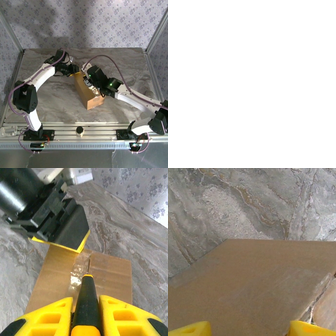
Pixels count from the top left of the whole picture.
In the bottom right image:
the cardboard seen at x=247, y=287 distance (gripper tips) (centimetres) = 4.5
